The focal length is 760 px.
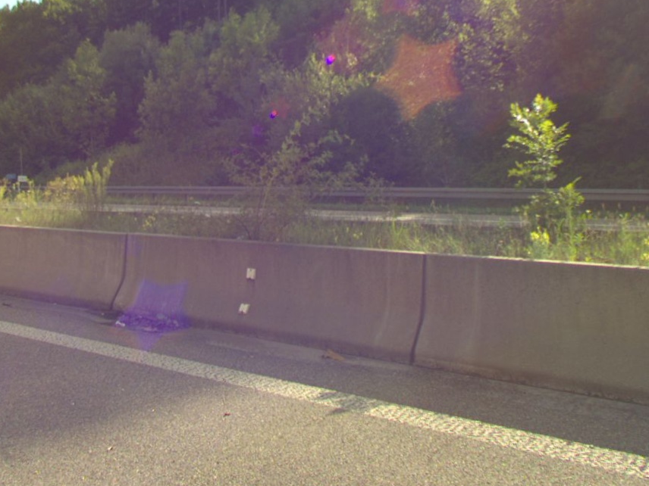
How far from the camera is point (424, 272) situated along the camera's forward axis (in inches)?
244

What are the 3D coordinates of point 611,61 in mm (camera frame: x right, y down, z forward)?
(8589, -5424, 24326)

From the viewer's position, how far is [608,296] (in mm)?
5496

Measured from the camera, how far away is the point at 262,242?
7220 mm

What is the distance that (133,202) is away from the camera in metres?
9.14

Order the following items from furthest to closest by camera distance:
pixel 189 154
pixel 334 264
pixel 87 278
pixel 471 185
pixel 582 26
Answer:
1. pixel 189 154
2. pixel 471 185
3. pixel 582 26
4. pixel 87 278
5. pixel 334 264

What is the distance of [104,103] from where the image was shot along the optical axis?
4297 centimetres

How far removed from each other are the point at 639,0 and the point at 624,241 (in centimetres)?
2242

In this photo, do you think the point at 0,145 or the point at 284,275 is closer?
the point at 284,275

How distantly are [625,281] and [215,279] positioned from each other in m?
3.57

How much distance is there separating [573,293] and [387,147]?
2545 centimetres

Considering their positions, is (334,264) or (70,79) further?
(70,79)

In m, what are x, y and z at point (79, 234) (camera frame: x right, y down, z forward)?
(-2.84, -0.08, 8.48)

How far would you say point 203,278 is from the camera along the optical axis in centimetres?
743

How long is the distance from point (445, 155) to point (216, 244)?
22.6m

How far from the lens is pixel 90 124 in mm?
42601

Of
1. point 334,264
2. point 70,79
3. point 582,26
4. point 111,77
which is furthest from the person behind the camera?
point 111,77

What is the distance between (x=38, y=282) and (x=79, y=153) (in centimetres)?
4446

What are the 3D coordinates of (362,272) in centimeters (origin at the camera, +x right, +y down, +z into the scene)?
(29, 23, 651)

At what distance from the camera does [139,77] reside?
50229mm

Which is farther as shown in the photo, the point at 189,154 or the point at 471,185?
the point at 189,154

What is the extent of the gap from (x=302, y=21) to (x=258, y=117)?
15665 millimetres

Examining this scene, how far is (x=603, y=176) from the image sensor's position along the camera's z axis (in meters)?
26.5
